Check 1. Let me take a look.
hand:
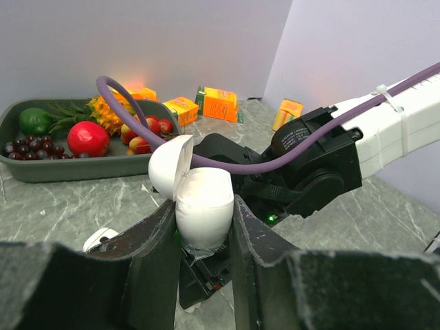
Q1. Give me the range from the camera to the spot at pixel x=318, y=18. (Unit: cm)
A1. About 83 centimetres

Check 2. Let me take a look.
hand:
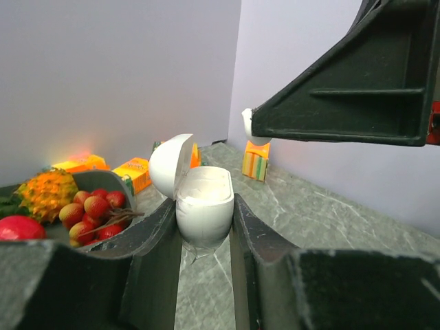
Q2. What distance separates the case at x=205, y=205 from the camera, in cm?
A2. About 10 centimetres

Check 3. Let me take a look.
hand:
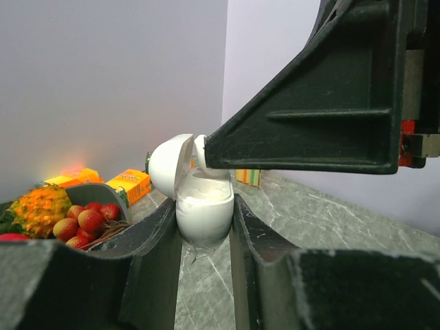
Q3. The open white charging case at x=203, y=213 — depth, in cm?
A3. About 10 centimetres

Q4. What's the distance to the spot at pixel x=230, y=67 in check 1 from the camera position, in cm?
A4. About 92 centimetres

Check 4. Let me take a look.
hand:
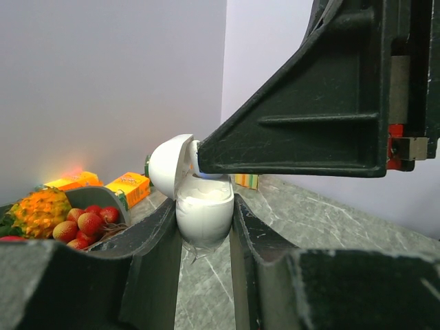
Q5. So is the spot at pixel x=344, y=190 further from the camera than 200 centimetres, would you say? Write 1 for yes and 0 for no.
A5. 0

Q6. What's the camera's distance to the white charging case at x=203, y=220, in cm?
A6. About 10 centimetres

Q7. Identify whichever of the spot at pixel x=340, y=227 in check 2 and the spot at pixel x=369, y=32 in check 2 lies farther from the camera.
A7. The spot at pixel x=340, y=227 in check 2

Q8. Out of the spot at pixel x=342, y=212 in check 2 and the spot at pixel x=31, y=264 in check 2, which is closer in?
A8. The spot at pixel x=31, y=264 in check 2

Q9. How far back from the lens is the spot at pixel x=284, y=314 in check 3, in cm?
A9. About 4 centimetres

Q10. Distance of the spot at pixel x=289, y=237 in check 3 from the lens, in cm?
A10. About 58 centimetres

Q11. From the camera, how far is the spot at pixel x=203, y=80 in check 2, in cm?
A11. About 84 centimetres

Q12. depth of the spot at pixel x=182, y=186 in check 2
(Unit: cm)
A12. About 11 centimetres

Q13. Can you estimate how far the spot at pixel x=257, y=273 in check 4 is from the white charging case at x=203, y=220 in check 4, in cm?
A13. About 7 centimetres

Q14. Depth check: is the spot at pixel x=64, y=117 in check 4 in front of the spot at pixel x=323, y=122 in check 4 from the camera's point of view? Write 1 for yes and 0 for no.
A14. 0

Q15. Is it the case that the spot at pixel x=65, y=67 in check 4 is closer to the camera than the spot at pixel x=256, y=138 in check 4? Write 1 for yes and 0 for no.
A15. 0

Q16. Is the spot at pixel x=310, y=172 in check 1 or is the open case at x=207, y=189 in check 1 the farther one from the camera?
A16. The spot at pixel x=310, y=172 in check 1

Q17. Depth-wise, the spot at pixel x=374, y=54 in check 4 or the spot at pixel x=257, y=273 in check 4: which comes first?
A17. The spot at pixel x=257, y=273 in check 4

